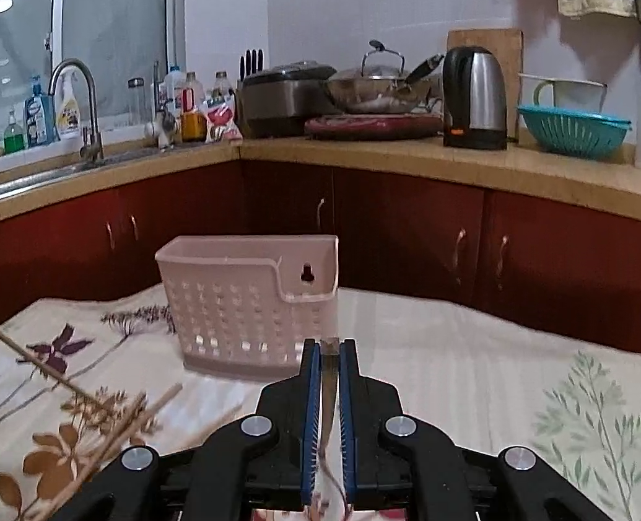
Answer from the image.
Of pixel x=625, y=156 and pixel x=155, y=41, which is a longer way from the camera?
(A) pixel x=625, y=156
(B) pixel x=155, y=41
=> B
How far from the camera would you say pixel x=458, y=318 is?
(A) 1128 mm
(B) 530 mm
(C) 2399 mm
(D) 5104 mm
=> B
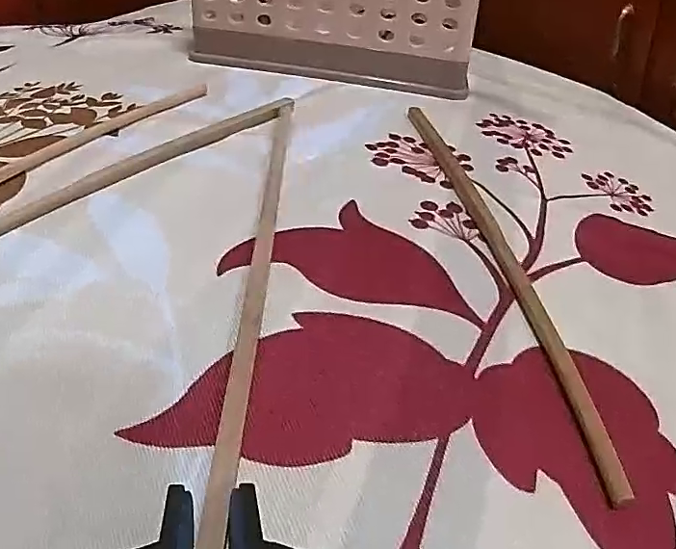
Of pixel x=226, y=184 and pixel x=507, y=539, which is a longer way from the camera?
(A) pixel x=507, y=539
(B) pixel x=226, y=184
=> B
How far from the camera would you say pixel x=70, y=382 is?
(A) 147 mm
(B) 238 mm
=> A
